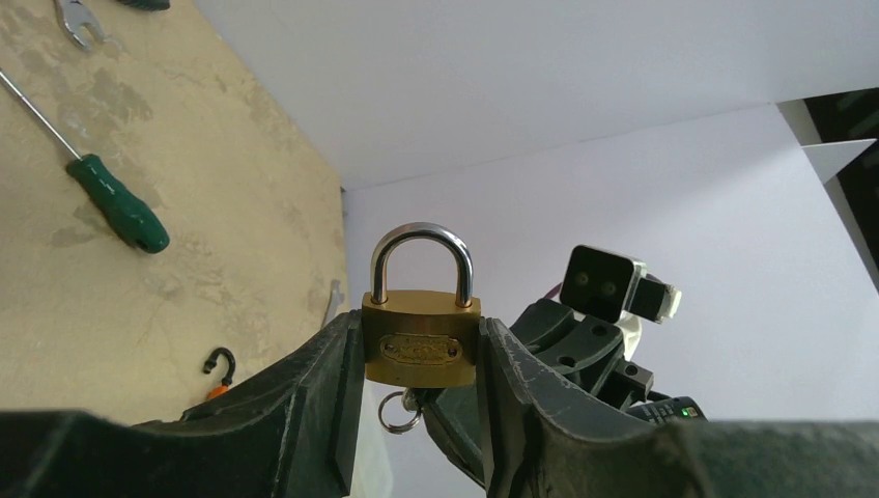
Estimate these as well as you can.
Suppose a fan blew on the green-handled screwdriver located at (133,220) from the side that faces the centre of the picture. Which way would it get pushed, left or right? Left
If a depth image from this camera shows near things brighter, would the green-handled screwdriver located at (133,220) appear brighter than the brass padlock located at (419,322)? No
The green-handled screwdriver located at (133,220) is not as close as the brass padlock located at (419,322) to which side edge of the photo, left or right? Right
